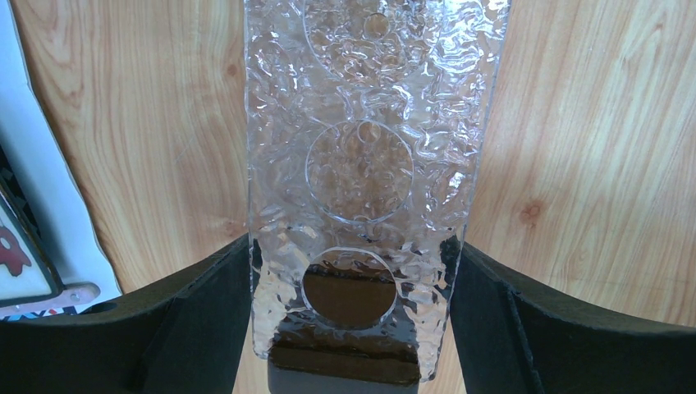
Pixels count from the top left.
pixel (280, 240) vs pixel (161, 87) farther: Pixel (161, 87).
closest to lens, pixel (150, 371) or pixel (36, 185): Pixel (150, 371).
pixel (42, 112) depth value: 7.6 inches.
pixel (595, 250) depth (from camera): 8.0 inches.
pixel (202, 91) distance from viewpoint: 7.3 inches.
